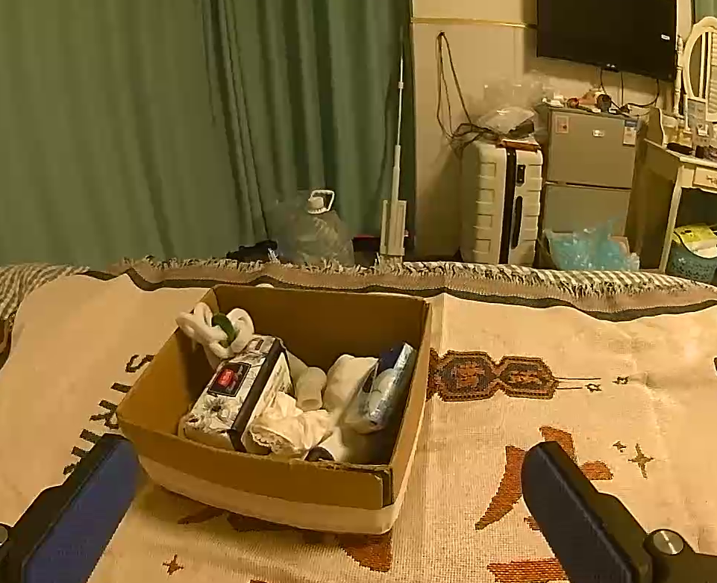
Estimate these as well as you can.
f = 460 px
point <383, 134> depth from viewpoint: 7.0 feet
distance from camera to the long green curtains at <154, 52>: 4.7 feet
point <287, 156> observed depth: 7.3 feet
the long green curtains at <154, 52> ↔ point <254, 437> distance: 5.4 feet
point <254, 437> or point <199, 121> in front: point <254, 437>
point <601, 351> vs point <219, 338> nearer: point <219, 338>
